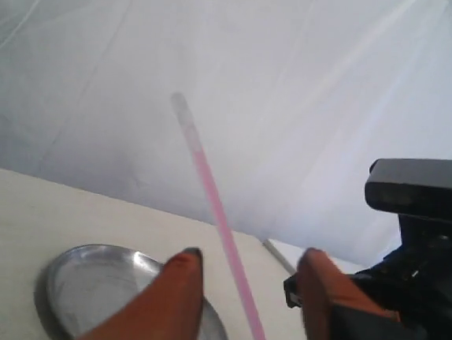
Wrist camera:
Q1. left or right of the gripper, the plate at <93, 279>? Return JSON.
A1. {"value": "left"}

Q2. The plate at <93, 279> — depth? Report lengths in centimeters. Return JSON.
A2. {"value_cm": 49.1}

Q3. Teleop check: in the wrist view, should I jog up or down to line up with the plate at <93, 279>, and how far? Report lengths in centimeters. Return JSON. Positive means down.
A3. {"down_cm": 22.7}

